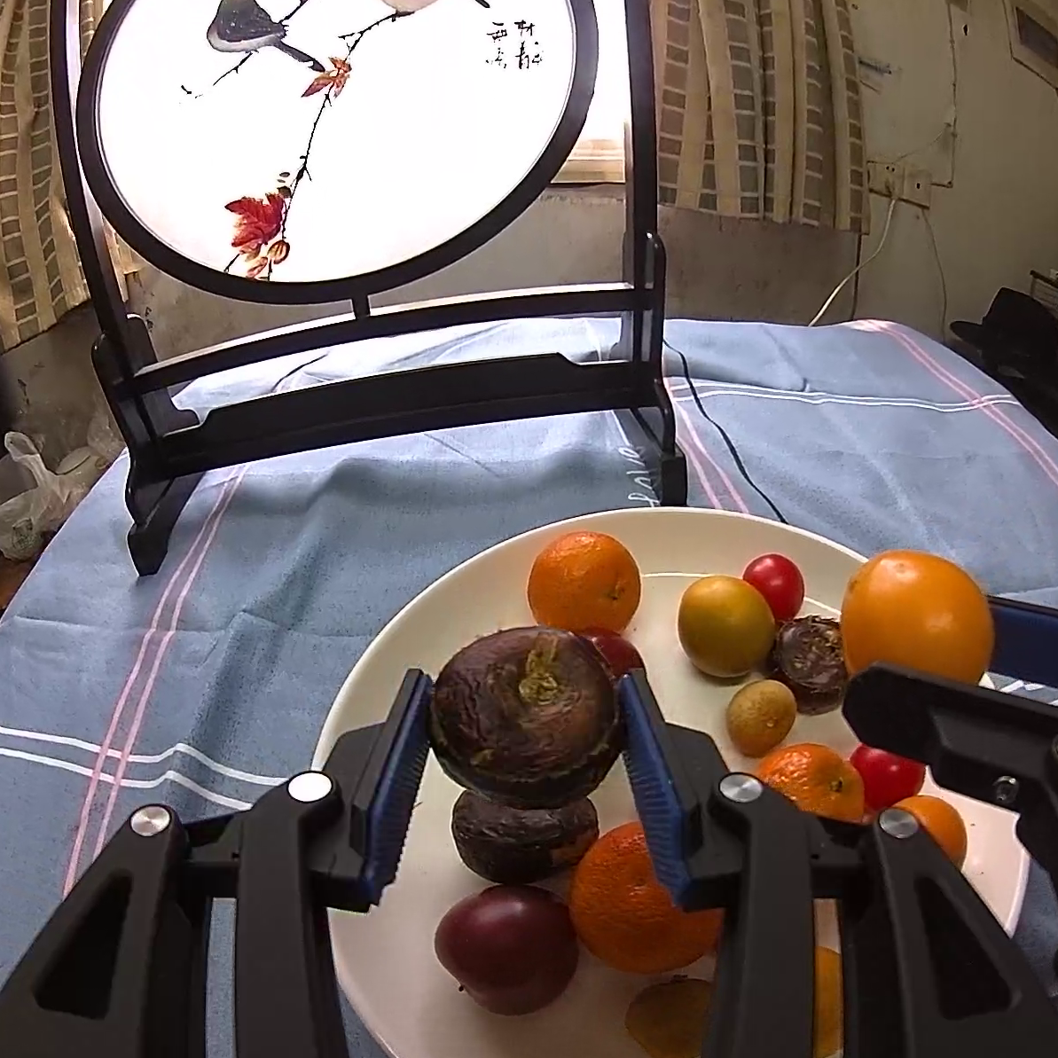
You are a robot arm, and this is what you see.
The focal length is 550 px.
**Suppose the orange fruit near column 582, row 585 were placed in the dark brown wrinkled fruit near column 528, row 729's spot. Would it appear larger in the camera image than it does now?**
yes

**Which wording, farther from or closer to, turns 'the orange fruit near column 582, row 585 is ___ the lens than the dark brown wrinkled fruit near column 528, row 729' into a correct statement?**
farther from

